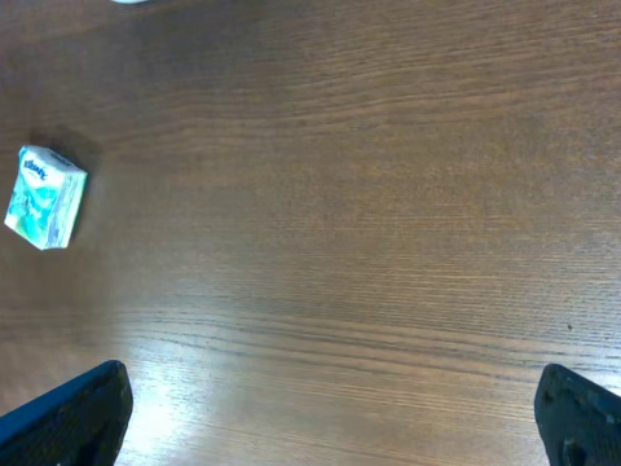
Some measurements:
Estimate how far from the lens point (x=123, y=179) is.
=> Estimated at 360 mm.
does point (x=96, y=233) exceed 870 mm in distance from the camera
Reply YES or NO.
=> NO
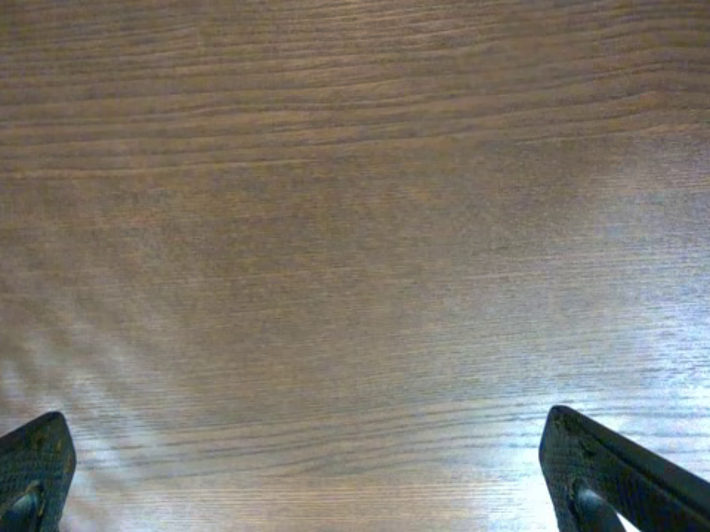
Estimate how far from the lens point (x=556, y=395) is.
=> Estimated at 255 mm.
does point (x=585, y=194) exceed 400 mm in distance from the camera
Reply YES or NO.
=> NO
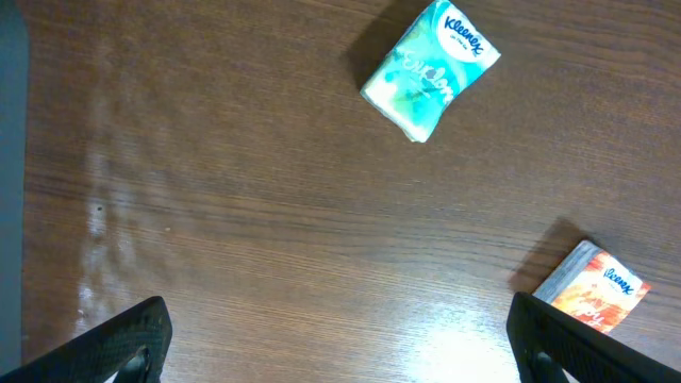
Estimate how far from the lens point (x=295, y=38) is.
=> Estimated at 232 mm.
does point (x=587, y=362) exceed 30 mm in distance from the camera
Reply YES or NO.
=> YES
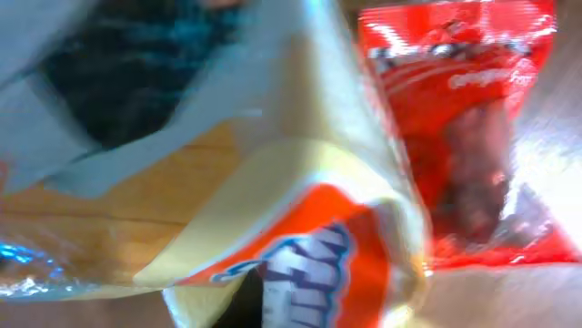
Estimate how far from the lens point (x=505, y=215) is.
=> Estimated at 155 mm.
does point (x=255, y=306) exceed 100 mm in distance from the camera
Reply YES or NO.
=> NO
